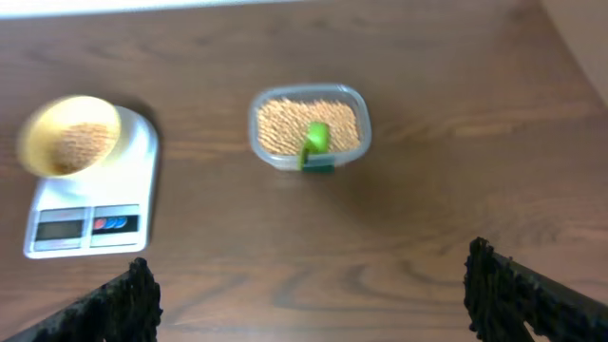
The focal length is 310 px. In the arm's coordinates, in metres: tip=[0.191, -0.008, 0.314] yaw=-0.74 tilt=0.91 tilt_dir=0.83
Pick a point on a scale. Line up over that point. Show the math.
Scale: pixel (89, 213)
Where the gripper would land: (300, 319)
Gap right in the picture ≈ -0.288 m
Gap up in the picture ≈ 0.126 m
Picture right, in the arm's axes = (cos(yaw), sin(yaw)) = (cos(-0.74), sin(-0.74)) = (0.738, -0.674)
Picture up, in the arm's axes = (-sin(yaw), cos(yaw)) = (0.674, 0.738)
Move = gap right × picture right + gap up × picture up = -0.288 × (0.738, -0.674) + 0.126 × (0.674, 0.738) = (-0.128, 0.287) m
Target = tip + move = (0.191, -0.008) + (-0.128, 0.287) = (0.063, 0.279) m
Length of the move = √((-0.128)² + 0.287²) = 0.314 m
Lined up already (within 0.02 m)? 0.314 ≥ 0.02, so no
